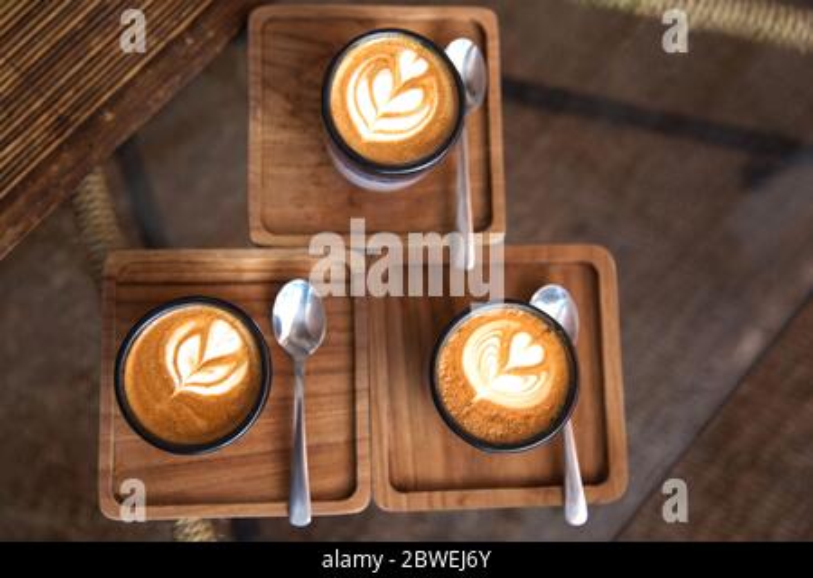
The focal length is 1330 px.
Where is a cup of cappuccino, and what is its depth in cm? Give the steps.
Position in the image: (391, 109)
Endpoints: (374, 190), (405, 31)
Size in the image = √((405 − 374)² + (190 − 31)²) = 162 px
True size ≈ 9.0 cm
Distance = focal length × true size ÷ size in the image = 1330 × 9.0 ÷ 162 = 73.9 cm
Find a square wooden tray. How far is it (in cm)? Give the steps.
Position in the image: (270, 434)
Endpoints: (125, 253), (331, 513)
Size in the image = √((331 − 125)² + (513 − 253)²) = 332 px
True size ≈ 18.4 cm
Distance = focal length × true size ÷ size in the image = 1330 × 18.4 ÷ 332 = 73.7 cm
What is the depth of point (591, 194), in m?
0.862
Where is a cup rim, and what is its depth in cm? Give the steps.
Position in the image: (223, 438)
Endpoints: (143, 438), (244, 311)
Size in the image = √((244 − 143)² + (438 − 311)²) = 162 px
True size ≈ 8.3 cm
Distance = focal length × true size ÷ size in the image = 1330 × 8.3 ÷ 162 = 68.1 cm
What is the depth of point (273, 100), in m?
0.752
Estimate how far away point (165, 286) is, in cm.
73.7
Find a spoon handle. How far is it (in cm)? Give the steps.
Position in the image: (299, 456)
Endpoints: (299, 362), (299, 526)
Size in the image = 526 − 362 = 164 px
True size ≈ 8.9 cm
Distance = focal length × true size ÷ size in the image = 1330 × 8.9 ÷ 164 = 72.2 cm
